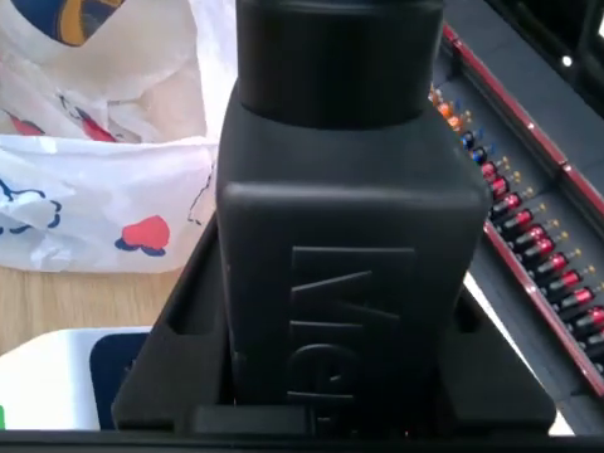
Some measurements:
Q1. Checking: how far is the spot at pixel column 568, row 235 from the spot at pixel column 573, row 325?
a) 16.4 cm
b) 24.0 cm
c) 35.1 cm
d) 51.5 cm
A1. c

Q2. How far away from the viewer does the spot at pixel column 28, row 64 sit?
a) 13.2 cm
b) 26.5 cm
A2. b

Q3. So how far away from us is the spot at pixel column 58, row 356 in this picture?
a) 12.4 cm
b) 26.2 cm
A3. a

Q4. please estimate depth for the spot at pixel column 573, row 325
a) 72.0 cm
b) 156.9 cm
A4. b

